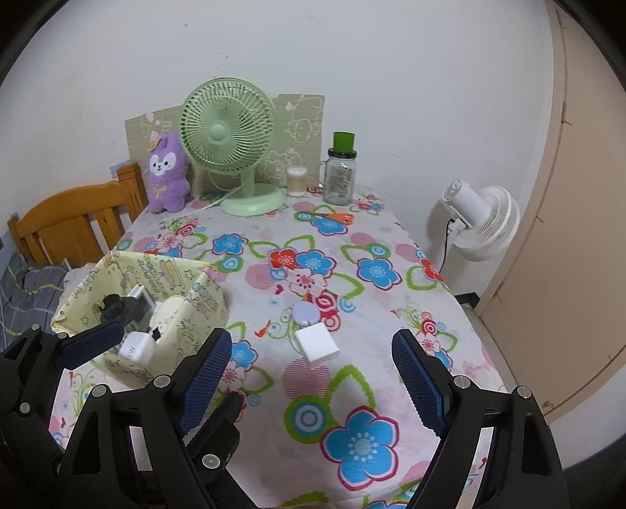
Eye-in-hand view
est. distance the white charger cube seen at x=316, y=345 to the lilac round disc seen at x=306, y=313 - 0.06 m
range to the box seen at x=204, y=302 - 0.25 m
farther from camera (the green fan seen at x=227, y=133 vs the white adapter seen at x=135, y=347) - The green fan
greater camera distance (the white charger cube seen at x=316, y=345, the white fan seen at x=481, y=219) - The white fan
the green lid seen at x=344, y=142 z-depth - 0.51 m
